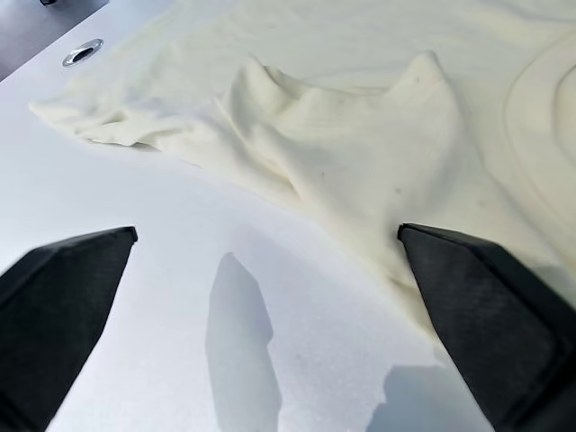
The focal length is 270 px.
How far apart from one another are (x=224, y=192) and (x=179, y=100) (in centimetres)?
11.9

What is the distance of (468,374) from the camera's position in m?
0.064

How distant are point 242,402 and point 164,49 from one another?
0.355 meters

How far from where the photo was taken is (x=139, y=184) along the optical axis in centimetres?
18.4

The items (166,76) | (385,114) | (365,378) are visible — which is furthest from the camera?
(166,76)

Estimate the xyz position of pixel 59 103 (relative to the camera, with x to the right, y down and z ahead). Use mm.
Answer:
(-255, -141, 302)

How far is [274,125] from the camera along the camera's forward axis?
0.518ft

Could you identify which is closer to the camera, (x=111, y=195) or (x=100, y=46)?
(x=111, y=195)

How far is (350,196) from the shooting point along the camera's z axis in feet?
0.375

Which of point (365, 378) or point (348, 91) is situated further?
point (348, 91)

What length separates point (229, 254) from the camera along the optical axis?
13.2cm

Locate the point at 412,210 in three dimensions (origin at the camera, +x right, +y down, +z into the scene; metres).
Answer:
(0.050, -0.007, 0.108)

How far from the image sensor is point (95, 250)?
3.05 inches

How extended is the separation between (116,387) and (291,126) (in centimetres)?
14.8

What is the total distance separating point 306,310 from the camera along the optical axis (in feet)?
0.350

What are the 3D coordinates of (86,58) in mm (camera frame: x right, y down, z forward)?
(-278, -235, 374)

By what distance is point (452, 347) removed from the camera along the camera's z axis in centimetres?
7.0

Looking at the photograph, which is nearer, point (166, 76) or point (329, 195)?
point (329, 195)

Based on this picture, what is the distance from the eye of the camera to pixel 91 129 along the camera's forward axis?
9.56 inches

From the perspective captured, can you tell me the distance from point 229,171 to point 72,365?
11.2 cm

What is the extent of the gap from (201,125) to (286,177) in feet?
0.248

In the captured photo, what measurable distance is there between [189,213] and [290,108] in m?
0.085

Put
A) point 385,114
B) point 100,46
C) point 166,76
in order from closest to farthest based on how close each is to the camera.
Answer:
point 385,114 < point 166,76 < point 100,46
